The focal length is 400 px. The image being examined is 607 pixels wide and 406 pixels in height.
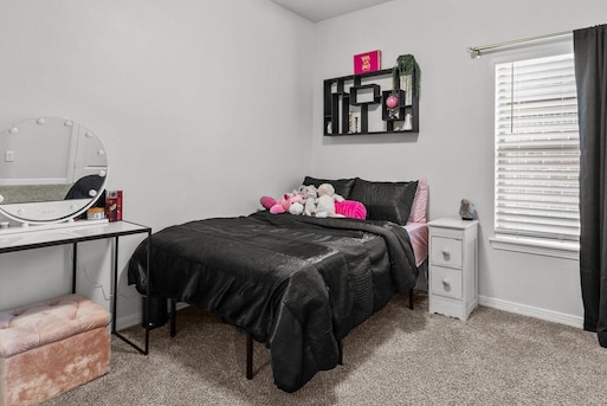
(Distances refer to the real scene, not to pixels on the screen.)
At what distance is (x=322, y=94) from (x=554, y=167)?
2254 millimetres

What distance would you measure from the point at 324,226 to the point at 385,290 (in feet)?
2.13

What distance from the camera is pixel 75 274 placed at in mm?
2483

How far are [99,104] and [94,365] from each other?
156 cm

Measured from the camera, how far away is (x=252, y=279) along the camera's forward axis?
1.97 metres

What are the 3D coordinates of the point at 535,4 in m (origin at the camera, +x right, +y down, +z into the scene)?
(1.69, -1.45, 2.84)

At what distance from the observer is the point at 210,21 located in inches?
125

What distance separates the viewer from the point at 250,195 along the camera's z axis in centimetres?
361

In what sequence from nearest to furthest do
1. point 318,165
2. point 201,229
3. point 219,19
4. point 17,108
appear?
1. point 17,108
2. point 201,229
3. point 219,19
4. point 318,165

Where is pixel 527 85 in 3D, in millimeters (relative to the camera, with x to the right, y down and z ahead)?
(1667, -873, 2914)

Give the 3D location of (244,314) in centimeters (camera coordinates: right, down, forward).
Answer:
(-29, 56, 199)

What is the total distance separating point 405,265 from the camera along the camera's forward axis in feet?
8.54

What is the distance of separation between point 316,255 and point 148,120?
1617mm

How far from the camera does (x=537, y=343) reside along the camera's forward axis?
2.50 meters

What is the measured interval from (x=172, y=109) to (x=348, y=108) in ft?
5.69

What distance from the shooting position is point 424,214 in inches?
134

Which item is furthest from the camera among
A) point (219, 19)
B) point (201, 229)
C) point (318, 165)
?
point (318, 165)

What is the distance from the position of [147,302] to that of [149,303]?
0.56 feet

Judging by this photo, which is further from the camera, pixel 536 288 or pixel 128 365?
pixel 536 288

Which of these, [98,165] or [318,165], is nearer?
[98,165]

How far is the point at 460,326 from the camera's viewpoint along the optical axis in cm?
279

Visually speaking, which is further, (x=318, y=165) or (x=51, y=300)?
(x=318, y=165)

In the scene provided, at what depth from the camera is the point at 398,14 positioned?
3551 millimetres
